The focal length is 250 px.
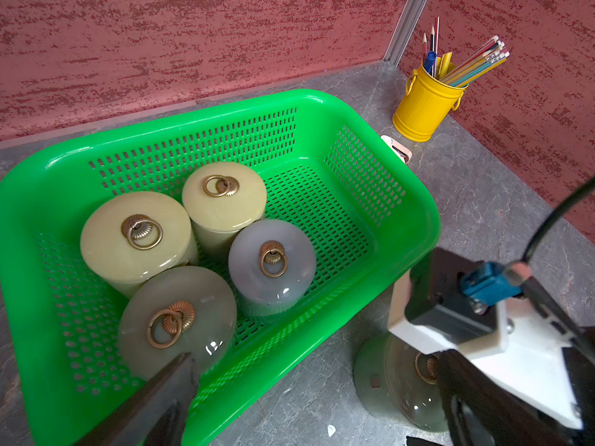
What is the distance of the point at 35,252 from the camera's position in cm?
20.6

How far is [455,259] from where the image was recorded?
0.122 m

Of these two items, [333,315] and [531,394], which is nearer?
[531,394]

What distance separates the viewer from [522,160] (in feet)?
1.791

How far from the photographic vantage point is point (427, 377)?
201mm

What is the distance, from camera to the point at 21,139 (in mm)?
375

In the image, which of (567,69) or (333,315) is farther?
(567,69)

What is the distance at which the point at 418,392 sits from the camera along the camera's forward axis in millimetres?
198

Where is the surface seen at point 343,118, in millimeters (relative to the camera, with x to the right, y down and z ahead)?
(69, -143, 361)

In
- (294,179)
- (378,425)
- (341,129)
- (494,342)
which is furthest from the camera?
(294,179)

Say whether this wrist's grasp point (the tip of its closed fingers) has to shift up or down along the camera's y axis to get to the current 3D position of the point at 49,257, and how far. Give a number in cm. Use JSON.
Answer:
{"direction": "up", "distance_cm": 2.5}

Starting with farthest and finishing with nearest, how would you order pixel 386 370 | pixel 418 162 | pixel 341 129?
pixel 418 162 → pixel 341 129 → pixel 386 370

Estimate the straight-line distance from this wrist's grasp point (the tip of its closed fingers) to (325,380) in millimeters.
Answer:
208

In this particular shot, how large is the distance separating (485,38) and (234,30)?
53.4 cm

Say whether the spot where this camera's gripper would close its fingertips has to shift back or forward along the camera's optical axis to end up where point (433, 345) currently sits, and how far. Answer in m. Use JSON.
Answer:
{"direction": "forward", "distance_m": 0.029}

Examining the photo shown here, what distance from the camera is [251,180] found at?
271 millimetres

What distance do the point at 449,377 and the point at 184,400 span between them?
3.64 inches

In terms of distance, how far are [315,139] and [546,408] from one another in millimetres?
368

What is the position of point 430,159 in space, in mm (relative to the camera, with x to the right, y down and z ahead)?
(272, -120, 486)

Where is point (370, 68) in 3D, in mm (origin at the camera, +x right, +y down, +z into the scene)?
(192, -375, 631)

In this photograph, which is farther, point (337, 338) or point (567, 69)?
point (567, 69)

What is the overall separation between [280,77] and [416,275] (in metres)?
0.549

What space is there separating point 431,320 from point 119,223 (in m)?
0.239

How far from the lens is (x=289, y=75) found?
566mm

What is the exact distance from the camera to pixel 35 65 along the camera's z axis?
1.100 feet

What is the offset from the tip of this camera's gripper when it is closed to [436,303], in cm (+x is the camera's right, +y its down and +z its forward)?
(5.4, -1.6, 1.1)

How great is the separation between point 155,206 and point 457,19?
28.60 inches
